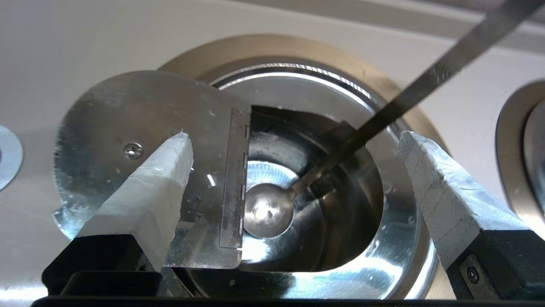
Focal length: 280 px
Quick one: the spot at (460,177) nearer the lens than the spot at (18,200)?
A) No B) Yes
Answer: B
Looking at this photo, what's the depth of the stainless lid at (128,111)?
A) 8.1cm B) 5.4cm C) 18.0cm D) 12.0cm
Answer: C
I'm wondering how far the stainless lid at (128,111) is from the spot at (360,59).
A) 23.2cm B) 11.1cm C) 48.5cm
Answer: A
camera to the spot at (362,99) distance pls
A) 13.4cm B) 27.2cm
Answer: B
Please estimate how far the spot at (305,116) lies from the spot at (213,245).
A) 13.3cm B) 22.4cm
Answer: A
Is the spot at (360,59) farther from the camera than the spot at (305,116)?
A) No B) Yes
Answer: B
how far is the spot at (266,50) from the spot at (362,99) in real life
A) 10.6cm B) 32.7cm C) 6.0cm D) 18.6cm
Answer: A
